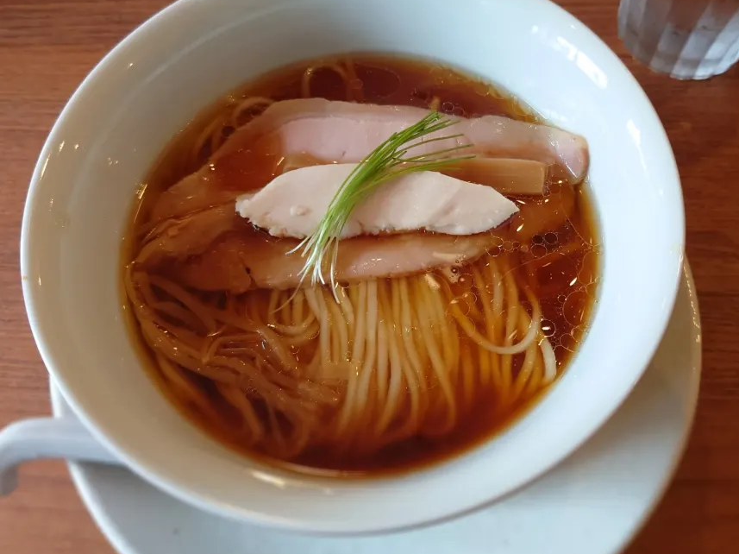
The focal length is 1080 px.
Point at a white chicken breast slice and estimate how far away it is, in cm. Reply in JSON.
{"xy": [378, 207], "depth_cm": 35.2}
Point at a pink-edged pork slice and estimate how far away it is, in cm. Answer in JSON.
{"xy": [353, 143], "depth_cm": 36.8}
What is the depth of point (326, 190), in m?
0.349
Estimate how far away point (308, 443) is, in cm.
32.7
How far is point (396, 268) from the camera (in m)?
0.352
